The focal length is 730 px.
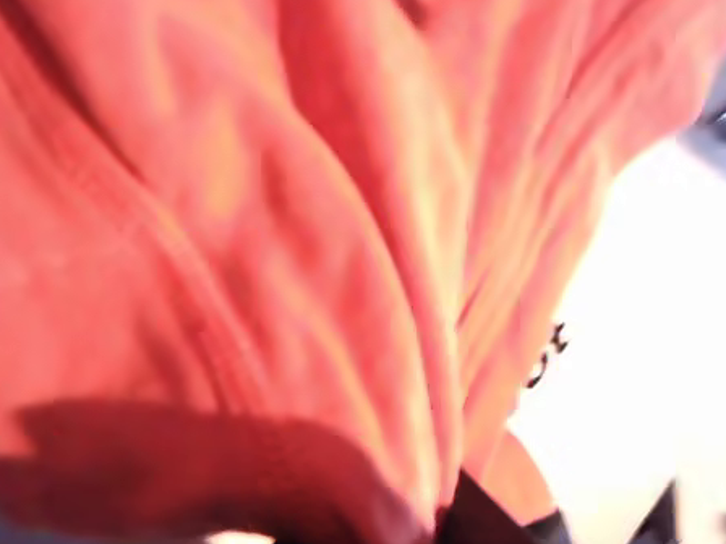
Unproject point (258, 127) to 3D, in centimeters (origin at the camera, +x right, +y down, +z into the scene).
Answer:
(-1.5, -2.1, 10.8)

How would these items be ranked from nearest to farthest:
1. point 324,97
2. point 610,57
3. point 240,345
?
point 240,345
point 324,97
point 610,57

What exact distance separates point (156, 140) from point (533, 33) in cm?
8.8

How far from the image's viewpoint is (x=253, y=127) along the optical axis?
0.107 m

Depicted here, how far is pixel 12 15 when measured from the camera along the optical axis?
0.095 m

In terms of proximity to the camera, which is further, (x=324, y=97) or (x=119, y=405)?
(x=324, y=97)

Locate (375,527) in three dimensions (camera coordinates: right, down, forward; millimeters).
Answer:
(1, 30, 84)

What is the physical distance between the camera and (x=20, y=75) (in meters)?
0.096

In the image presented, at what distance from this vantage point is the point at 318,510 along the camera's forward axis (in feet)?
0.276

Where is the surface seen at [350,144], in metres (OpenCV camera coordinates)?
(-0.002, -0.021, 0.120)

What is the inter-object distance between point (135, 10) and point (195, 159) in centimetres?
2.0

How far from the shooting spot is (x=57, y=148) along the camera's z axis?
0.315 feet

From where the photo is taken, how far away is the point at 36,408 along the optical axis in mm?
93

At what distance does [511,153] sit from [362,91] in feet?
0.123

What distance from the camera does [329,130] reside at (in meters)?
0.120

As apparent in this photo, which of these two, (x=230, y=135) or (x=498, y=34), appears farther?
(x=498, y=34)

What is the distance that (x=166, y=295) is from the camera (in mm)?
92

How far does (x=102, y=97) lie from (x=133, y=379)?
3.6 centimetres

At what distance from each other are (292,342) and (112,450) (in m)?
0.026

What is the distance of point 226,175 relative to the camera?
10.3 centimetres

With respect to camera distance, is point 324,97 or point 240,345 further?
point 324,97

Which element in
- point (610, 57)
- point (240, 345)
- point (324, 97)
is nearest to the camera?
point (240, 345)

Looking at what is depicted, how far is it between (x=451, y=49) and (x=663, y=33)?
6.0 cm
